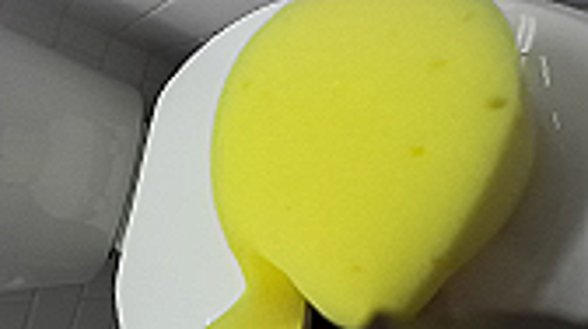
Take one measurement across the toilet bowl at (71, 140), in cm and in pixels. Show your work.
Actual size ≈ 33.7 cm
Edge pixels: (71, 61), (71, 281)
Apparent size = 281 - 61 = 220 px
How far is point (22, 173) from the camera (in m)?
0.390
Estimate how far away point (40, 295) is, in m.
0.585
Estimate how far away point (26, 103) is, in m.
0.391
